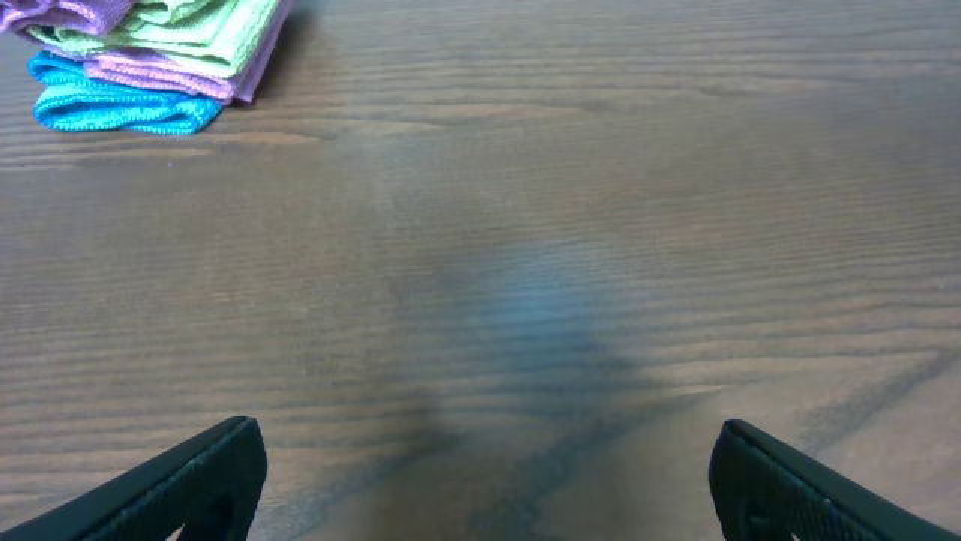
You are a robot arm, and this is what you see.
what side of the gripper is the green cloth seen at [207, 42] on, horizontally speaking, in this image?
Answer: left
Determine whether the gripper fingers lie to the left or right of the purple cloth seen at [138, 68] in image coordinates.
Answer: right
